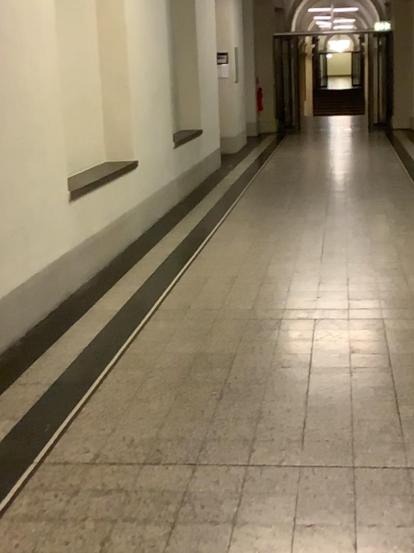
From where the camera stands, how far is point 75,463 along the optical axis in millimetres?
3328

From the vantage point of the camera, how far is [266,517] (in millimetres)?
2853

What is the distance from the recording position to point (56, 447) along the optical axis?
3473 mm

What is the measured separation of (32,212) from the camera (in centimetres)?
493

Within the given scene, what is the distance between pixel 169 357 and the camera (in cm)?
440

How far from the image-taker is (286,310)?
197 inches

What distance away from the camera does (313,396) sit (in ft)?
12.5

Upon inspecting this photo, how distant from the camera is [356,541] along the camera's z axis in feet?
8.80
